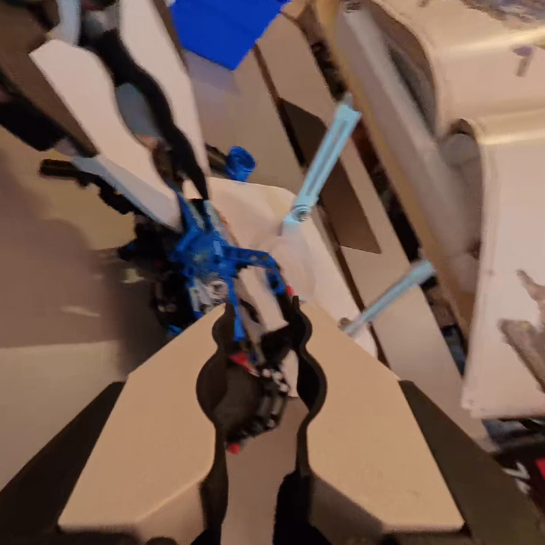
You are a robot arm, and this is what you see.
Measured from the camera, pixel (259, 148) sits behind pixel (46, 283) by 25.7 centimetres.
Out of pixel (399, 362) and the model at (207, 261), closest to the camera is the model at (207, 261).
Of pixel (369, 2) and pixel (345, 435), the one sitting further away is pixel (369, 2).
